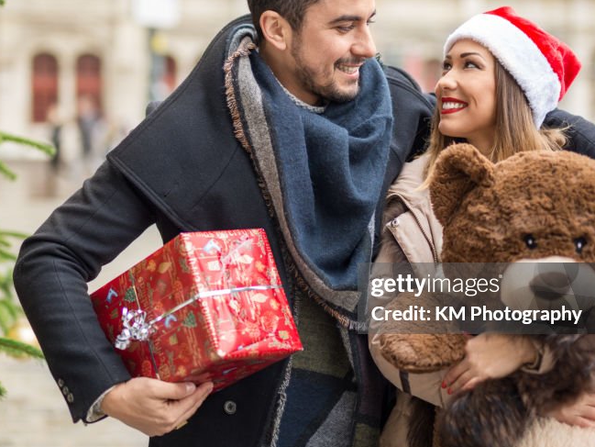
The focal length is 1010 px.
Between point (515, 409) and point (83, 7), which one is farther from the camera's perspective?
point (83, 7)

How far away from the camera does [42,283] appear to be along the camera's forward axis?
1.97 metres

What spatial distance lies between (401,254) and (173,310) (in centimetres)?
50

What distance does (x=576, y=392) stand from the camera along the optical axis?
1796 mm

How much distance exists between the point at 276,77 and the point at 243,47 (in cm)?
10

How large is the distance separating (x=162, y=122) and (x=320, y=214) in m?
0.38

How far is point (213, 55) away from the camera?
2159 millimetres

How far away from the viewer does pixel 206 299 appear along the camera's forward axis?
69.5 inches

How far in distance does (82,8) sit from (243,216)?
28224 millimetres

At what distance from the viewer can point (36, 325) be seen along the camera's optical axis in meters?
1.99

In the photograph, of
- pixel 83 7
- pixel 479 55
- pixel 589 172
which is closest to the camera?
pixel 589 172

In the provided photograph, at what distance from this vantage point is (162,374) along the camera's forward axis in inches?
73.1

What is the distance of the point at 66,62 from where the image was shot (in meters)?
29.0

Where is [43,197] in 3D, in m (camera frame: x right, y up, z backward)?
(-4.41, 0.44, -17.33)

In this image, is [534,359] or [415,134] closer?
[534,359]

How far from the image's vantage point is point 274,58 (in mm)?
2191

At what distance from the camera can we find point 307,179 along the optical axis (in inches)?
79.8

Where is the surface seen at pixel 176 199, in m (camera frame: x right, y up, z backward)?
(-0.25, 0.05, -2.06)

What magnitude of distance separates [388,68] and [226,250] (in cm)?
85

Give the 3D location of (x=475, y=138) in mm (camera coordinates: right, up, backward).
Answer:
(382, 184, -2171)

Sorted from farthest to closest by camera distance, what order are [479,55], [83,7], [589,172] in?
[83,7] → [479,55] → [589,172]

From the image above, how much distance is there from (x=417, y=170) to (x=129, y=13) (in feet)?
91.2

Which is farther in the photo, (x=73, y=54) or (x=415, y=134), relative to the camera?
(x=73, y=54)
